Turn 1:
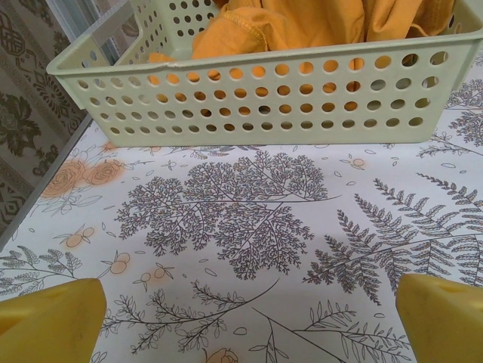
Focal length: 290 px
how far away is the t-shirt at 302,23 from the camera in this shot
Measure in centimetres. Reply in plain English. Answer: The z-distance from the camera to the t-shirt at 302,23 is 27 cm.
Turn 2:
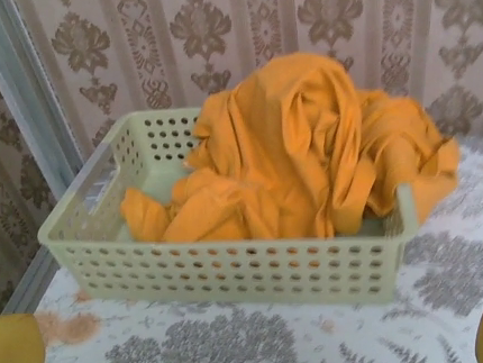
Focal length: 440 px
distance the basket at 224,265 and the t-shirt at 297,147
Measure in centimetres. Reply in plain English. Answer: The segment joining the basket at 224,265 and the t-shirt at 297,147 has a length of 11 cm.
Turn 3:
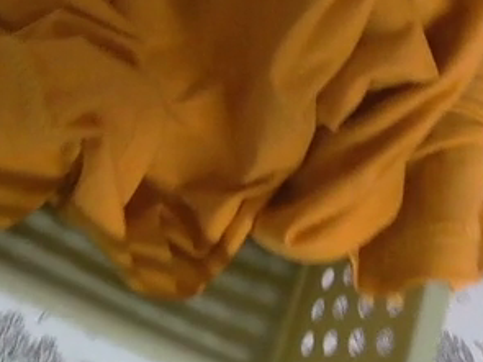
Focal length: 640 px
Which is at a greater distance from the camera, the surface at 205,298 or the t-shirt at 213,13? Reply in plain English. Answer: Seen from the camera, of the surface at 205,298 and the t-shirt at 213,13 the further one is the surface at 205,298.
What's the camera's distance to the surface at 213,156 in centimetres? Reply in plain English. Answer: The camera's distance to the surface at 213,156 comes out to 26 cm.
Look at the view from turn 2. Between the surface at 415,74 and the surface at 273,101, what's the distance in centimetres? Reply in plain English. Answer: Going straight from the surface at 415,74 to the surface at 273,101 covers 22 cm.
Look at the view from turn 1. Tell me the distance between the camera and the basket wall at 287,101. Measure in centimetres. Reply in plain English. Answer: The basket wall at 287,101 lies at roughly 20 cm from the camera.
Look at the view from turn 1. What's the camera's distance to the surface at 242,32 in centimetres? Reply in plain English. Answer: The camera is separated from the surface at 242,32 by 21 cm.
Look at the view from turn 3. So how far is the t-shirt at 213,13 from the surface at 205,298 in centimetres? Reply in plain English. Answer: Measured in 3D, the distance from the t-shirt at 213,13 to the surface at 205,298 is 12 cm.
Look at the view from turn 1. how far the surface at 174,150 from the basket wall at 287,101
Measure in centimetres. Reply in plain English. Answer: The vector from the surface at 174,150 to the basket wall at 287,101 has a length of 11 cm.
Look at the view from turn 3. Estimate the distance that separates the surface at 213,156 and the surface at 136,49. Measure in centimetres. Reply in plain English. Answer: The segment joining the surface at 213,156 and the surface at 136,49 has a length of 6 cm.
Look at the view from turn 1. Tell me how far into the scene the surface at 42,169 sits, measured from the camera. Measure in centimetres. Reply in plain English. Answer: The camera's distance to the surface at 42,169 comes out to 35 cm.
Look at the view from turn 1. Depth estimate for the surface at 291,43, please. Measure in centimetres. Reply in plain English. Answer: Measured from the camera, the surface at 291,43 is 23 cm away.
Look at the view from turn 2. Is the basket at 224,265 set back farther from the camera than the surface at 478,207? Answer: Nope.
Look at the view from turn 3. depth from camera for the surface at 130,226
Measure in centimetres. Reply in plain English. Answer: The surface at 130,226 is at a depth of 23 cm.
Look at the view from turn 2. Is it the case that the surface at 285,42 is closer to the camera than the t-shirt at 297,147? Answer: Nope.
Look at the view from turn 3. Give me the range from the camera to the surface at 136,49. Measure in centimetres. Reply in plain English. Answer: The surface at 136,49 appears at a camera distance of 23 cm.
